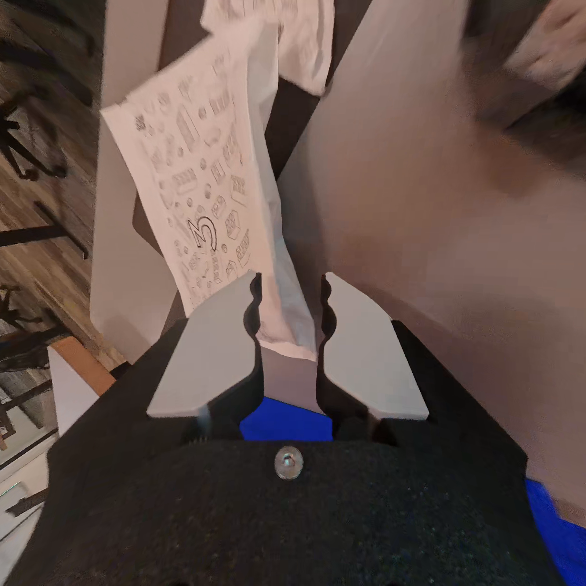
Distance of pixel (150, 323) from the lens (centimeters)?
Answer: 35.8 cm
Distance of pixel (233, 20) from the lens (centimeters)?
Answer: 15.8 cm
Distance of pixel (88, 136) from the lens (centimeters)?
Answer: 130.4 cm
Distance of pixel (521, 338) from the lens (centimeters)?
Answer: 15.7 cm
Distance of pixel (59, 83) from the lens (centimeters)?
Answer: 125.1 cm
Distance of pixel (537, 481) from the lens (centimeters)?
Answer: 18.6 cm
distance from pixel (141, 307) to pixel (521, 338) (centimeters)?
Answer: 41.2 cm
